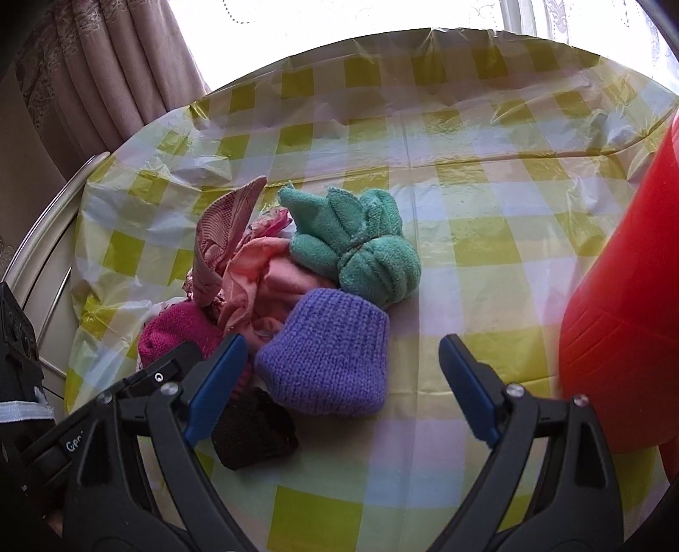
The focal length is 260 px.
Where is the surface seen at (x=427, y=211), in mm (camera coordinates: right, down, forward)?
(78, -49, 232)

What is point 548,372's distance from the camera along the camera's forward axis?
11.4 centimetres

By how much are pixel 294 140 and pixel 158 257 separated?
263 mm

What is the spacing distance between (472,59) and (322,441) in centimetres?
49.9

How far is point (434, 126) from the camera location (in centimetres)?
31.4

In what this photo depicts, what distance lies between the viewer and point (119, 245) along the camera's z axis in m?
0.259

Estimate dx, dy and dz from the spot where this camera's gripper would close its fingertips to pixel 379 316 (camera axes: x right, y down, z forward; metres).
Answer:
(0.018, -0.009, 0.007)

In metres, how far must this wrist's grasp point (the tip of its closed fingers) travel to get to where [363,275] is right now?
0.039

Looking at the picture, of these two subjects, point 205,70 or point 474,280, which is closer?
point 474,280

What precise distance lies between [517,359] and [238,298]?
0.597ft

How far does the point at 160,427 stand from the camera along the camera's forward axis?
0.048m

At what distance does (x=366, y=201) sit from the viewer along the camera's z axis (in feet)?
0.571

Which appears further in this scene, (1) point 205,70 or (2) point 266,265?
(1) point 205,70

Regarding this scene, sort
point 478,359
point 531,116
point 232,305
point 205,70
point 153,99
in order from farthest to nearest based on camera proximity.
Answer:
point 205,70 > point 153,99 > point 531,116 > point 232,305 > point 478,359

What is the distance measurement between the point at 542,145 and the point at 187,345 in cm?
41.7

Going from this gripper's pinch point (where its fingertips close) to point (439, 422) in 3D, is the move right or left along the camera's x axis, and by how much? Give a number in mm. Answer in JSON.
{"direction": "right", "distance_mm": 53}

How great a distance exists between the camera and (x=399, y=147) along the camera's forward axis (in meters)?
0.312

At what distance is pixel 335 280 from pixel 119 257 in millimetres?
311

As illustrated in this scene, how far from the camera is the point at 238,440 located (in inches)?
4.54

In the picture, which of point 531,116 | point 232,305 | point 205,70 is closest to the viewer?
point 232,305

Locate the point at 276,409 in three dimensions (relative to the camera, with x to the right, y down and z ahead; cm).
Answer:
(-4.0, 8.6, 13.3)

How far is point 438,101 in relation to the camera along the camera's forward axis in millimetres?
325

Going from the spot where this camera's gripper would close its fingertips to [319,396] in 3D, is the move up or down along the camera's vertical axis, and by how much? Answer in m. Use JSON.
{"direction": "down", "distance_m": 0.024}

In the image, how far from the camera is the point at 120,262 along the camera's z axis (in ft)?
0.846

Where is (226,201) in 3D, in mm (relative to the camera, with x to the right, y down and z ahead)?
(-65, -35, 132)

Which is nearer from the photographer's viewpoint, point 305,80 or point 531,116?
point 531,116

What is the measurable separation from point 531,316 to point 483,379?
0.102 m
